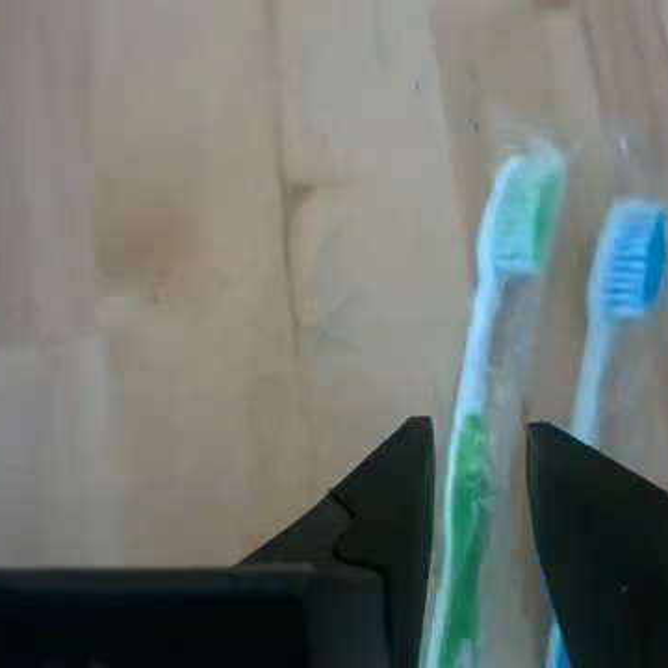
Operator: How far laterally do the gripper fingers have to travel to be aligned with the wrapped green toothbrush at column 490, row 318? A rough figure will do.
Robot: Looks like 5 mm to the right.
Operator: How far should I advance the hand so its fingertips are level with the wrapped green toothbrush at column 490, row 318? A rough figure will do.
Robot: 42 mm or so.
